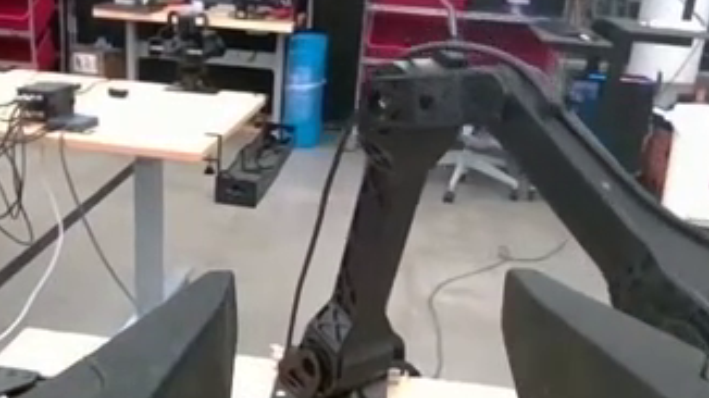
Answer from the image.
Need depth of the spot at (181, 216) from the camera. (Unit: meters) 3.34
Which has more distance from the camera: the spot at (88, 288) or the spot at (475, 11)? spot at (475, 11)
Now find how far the spot at (594, 296) is from the spot at (475, 11). (Unit: meters) 1.96
What depth does the camera see the spot at (594, 296) at, in meters? 3.04
Kindly provide the distance between the spot at (181, 216) and the spot at (349, 370). (Unit: meters) 2.83
please estimate depth for the spot at (349, 370)
(Unit: meters) 0.64
